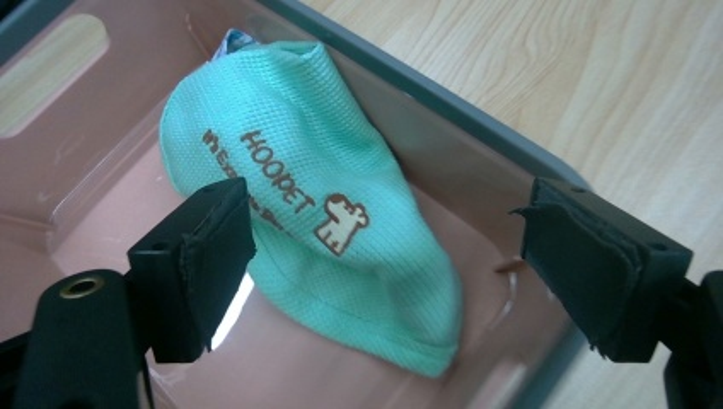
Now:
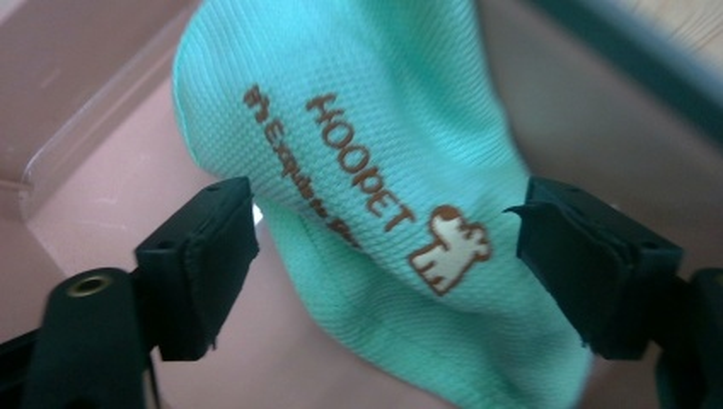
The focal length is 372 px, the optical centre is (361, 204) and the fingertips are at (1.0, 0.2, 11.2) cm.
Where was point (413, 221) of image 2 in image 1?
[313, 205]
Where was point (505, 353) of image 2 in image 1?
[391, 297]
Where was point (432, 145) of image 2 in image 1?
[333, 160]
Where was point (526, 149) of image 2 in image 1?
[400, 157]
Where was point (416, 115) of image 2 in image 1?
[323, 142]
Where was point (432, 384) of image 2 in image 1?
[356, 340]
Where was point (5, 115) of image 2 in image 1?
[42, 172]
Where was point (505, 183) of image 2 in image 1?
[384, 179]
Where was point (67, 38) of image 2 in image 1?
[87, 118]
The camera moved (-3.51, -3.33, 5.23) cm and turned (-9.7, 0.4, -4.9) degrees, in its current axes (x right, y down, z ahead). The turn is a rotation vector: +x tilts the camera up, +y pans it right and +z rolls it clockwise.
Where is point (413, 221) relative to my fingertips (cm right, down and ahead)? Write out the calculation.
In image 1: (313, 205)
Lens distortion: small
With the camera's turn undone = (313, 205) rotated by (9.7, -0.4, 4.9) degrees = (312, 137)
Shift in x = 312 − 413 = -101 px
Pixels from centre = 312 − 361 = -49 px
Depth = (focal length × move right − pixels from centre × move ahead) ÷ shift = (372 × (-3.51) − (-49) × 5.23) ÷ (-101) = (-1305.72 − (-256.27)) ÷ (-101) = -1049.45 ÷ (-101) = 10.4 cm
Right of the camera = (x − centre x) × depth ÷ focal length = (413 − 361) × 10.4 ÷ 372 = 1.5 cm
Down from the camera = (y − centre y) × depth ÷ focal length = (221 − 204) × 10.4 ÷ 372 = 0.5 cm
Offset = (right, down, depth) − fingertips = (1.5, 0.5, 10.4) − (1.0, 0.2, 11.2) = (0.5, 0.3, -0.8) cm
Would closing now pinch that exact spot? yes
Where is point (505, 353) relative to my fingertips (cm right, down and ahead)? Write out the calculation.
In image 1: (391, 297)
Lens distortion: small
With the camera's turn undone = (391, 297) rotated by (9.7, -0.4, 4.9) degrees = (382, 234)
Shift in x = 382 − 505 = -123 px
Pixels from centre = 382 − 361 = 21 px
Depth = (focal length × move right − pixels from centre × move ahead) ÷ shift = (372 × (-3.51) − 21 × 5.23) ÷ (-123) = (-1305.72 − 109.83) ÷ (-123) = -1415.55 ÷ (-123) = 11.5 cm
Right of the camera = (x − centre x) × depth ÷ focal length = (505 − 361) × 11.5 ÷ 372 = 4.5 cm
Down from the camera = (y − centre y) × depth ÷ focal length = (353 − 204) × 11.5 ÷ 372 = 4.6 cm
Offset = (right, down, depth) − fingertips = (4.5, 4.6, 11.5) − (1.0, 0.2, 11.2) = (3.5, 4.4, 0.3) cm
Would closing now pinch that exact spot? no
